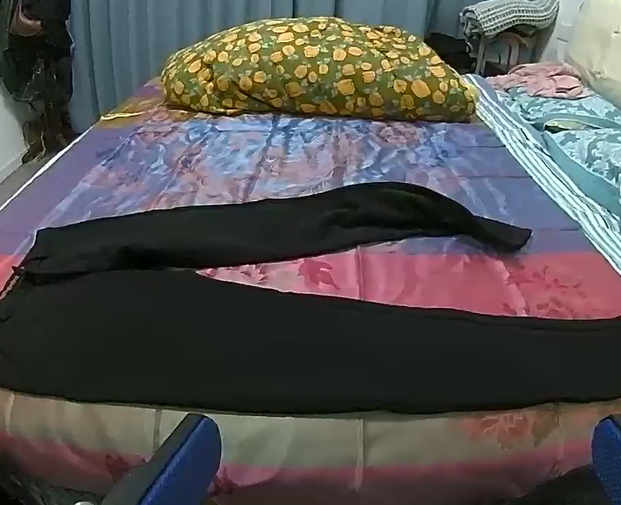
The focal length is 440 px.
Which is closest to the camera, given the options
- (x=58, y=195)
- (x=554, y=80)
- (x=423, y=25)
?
(x=58, y=195)

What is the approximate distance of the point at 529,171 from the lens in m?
0.952

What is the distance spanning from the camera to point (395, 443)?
1.285ft

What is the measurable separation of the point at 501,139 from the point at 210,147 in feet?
2.589

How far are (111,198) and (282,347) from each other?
1.889 feet

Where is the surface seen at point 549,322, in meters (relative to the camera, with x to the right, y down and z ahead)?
(0.304, 0.088, 0.496)

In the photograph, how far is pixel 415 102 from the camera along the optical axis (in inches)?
46.17

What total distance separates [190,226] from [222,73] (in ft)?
2.291

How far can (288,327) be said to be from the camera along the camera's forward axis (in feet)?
1.656

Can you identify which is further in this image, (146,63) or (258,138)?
(146,63)

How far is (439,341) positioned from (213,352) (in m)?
0.257

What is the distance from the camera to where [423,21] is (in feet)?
7.435

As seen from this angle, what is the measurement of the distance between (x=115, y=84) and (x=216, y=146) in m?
2.075

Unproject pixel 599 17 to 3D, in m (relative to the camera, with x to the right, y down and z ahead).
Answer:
(1.095, -1.000, 1.304)

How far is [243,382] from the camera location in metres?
0.439

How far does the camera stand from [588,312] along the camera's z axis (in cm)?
51.7

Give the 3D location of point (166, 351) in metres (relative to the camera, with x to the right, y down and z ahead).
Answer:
(-0.167, 0.107, 0.474)

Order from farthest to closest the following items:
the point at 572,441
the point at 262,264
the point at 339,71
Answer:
the point at 339,71 → the point at 262,264 → the point at 572,441

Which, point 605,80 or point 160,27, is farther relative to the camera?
point 160,27

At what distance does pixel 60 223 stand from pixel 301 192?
49.2cm

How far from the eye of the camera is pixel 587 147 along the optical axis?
928mm

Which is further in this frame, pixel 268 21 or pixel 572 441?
pixel 268 21

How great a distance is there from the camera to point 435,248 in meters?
0.670
